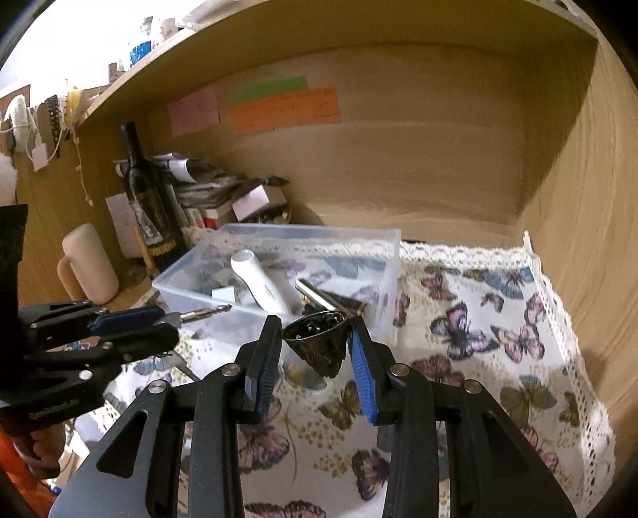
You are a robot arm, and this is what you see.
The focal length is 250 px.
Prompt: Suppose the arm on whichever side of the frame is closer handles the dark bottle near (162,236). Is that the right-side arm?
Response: no

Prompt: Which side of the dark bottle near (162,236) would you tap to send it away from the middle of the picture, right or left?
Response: right

